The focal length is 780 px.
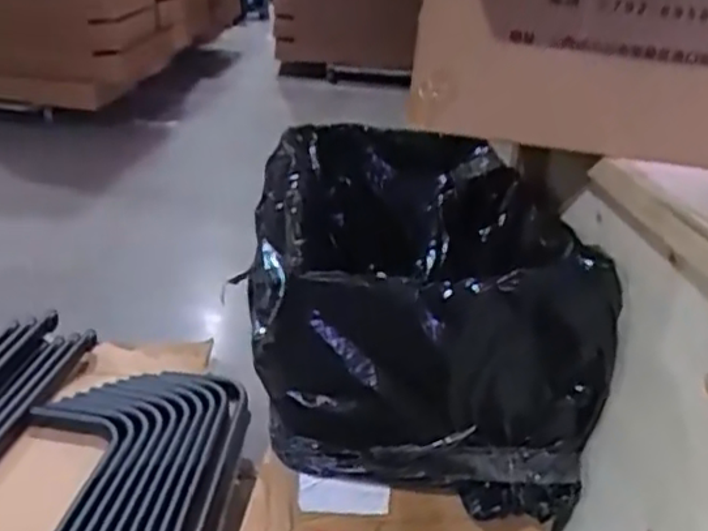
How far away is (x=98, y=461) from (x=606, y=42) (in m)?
1.101

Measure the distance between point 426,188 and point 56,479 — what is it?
2.768 ft

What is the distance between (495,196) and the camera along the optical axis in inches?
42.90

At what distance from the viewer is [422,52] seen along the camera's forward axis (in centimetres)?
87.9

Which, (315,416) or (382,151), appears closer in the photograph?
(315,416)

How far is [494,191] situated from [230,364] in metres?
0.921

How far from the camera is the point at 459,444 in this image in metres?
0.826

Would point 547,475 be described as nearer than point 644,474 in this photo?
No

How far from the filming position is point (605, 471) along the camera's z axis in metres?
0.862

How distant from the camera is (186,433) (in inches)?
57.56

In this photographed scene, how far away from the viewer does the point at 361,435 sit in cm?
82.2

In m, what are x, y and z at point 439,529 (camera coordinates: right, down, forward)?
(0.100, 0.310, 0.914)

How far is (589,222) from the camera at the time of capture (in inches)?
36.55

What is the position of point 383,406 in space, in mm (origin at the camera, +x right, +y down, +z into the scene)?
(31, 147, 809)

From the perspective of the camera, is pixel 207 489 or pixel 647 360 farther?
pixel 207 489

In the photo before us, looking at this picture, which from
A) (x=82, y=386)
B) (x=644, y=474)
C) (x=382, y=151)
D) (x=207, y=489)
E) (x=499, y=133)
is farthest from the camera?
(x=82, y=386)

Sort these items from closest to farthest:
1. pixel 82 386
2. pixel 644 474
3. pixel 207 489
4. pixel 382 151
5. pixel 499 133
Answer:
pixel 644 474 < pixel 499 133 < pixel 382 151 < pixel 207 489 < pixel 82 386

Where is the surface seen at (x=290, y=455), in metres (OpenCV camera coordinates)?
(-0.070, 0.211, 0.858)

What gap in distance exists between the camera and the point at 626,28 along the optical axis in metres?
0.782

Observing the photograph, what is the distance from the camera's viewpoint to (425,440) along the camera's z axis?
2.674ft

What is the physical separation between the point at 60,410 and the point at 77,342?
215mm

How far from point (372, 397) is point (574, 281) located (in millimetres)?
238

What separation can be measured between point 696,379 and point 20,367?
132.5 centimetres
